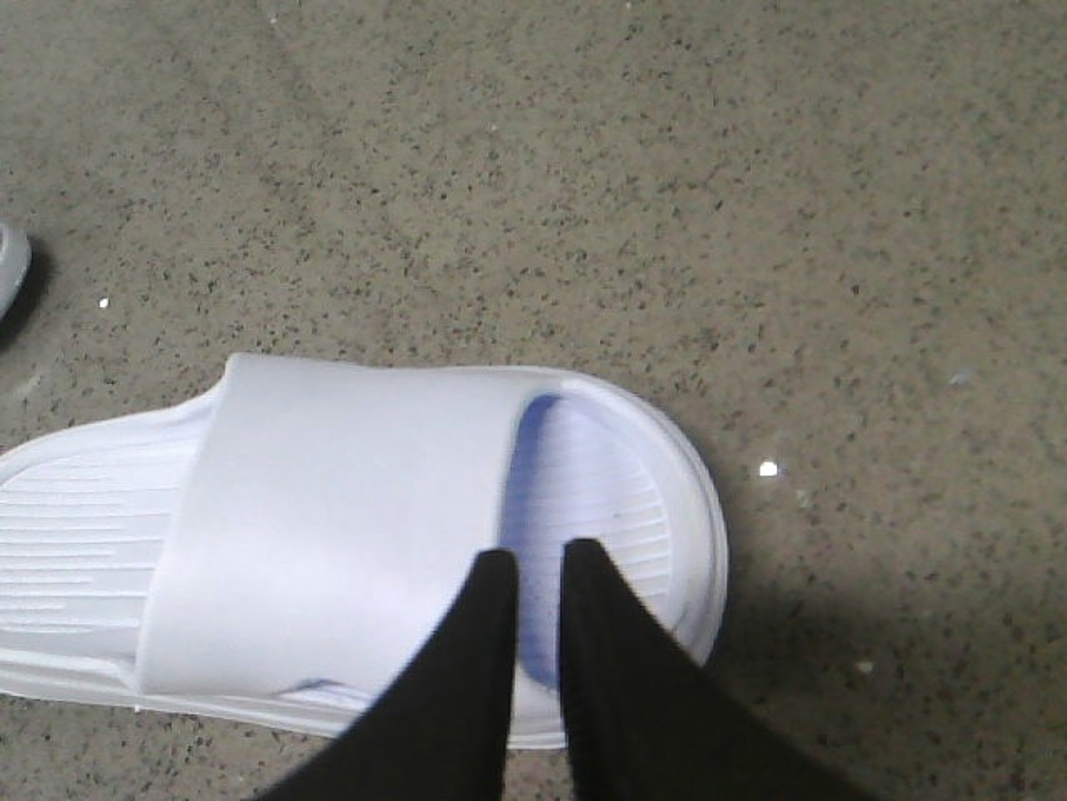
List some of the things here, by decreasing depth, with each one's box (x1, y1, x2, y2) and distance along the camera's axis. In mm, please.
1. white object: [0, 220, 30, 317]; 339 mm
2. white object: [0, 354, 727, 748]; 182 mm

